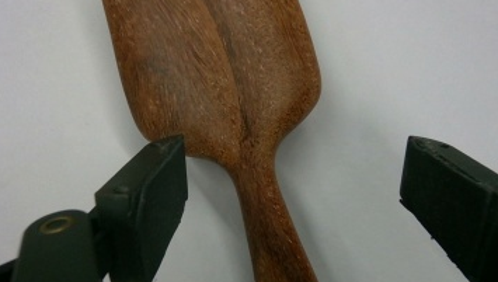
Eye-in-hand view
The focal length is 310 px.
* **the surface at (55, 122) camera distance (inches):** 6
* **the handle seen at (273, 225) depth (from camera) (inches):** 5
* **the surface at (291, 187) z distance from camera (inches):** 6
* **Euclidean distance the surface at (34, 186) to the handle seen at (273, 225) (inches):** 5
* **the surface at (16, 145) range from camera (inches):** 6
